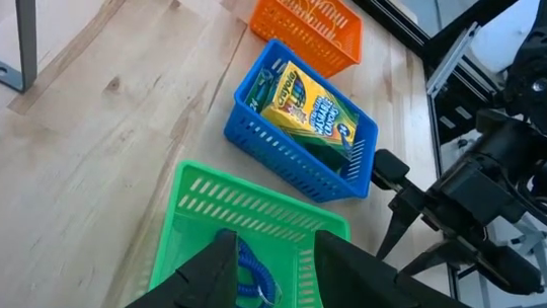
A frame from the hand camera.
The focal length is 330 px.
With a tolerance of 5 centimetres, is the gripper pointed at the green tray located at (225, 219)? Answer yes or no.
No.
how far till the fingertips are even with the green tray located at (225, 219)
It's 14.0 centimetres.
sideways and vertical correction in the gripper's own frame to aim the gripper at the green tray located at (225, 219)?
The gripper should go 2.9 centimetres to the left and 5.9 centimetres down.
